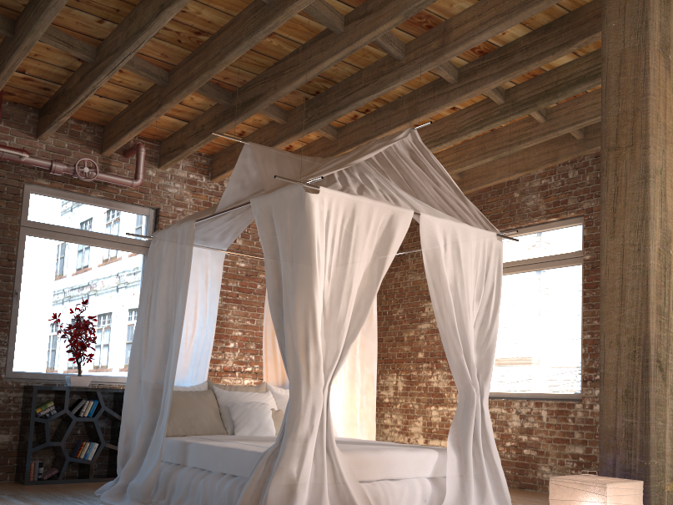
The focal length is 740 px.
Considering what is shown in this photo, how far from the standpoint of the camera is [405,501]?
15.4 feet

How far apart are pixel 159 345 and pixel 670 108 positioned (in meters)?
3.92

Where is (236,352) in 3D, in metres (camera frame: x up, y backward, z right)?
(-1.09, -7.99, -1.08)

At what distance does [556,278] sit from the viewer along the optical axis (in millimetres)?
7243

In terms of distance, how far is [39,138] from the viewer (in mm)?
7018

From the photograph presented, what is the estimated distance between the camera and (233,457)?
4.71 metres

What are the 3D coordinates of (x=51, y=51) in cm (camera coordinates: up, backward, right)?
(155, -604, -222)

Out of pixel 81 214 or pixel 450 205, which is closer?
pixel 450 205

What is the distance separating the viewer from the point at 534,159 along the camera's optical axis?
7.53 m

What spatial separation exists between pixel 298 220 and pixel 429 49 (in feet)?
6.16

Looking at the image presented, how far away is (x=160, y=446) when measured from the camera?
17.4 feet

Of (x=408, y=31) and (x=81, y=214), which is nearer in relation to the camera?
(x=408, y=31)

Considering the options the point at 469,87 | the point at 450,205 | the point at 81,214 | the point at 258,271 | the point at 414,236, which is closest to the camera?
the point at 450,205

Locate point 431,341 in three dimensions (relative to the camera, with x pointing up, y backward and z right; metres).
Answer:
(-1.03, -8.38, 1.10)

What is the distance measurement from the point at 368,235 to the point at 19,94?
3883 mm

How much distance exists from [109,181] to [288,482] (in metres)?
3.97

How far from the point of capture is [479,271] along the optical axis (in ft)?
17.5

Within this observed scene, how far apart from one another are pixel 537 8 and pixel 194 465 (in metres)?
3.80

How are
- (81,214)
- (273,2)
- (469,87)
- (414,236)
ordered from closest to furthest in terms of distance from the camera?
1. (273,2)
2. (469,87)
3. (81,214)
4. (414,236)

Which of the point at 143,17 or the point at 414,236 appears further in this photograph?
the point at 414,236

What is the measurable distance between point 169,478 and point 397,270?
453cm

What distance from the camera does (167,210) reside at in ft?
25.4

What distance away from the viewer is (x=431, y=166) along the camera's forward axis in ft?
17.3
